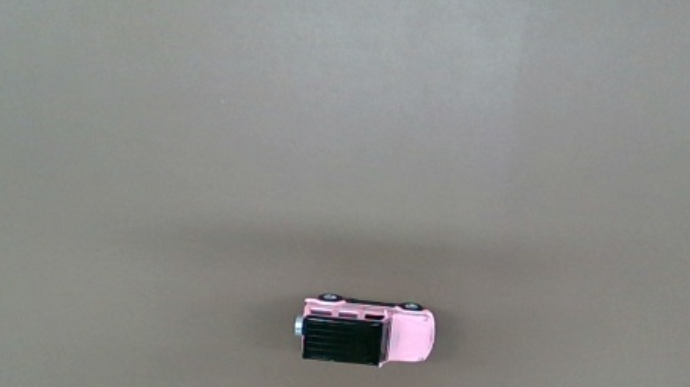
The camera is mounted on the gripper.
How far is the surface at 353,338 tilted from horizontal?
1 deg
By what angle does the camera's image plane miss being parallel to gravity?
81 deg
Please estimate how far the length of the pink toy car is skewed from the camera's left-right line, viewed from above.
5 deg
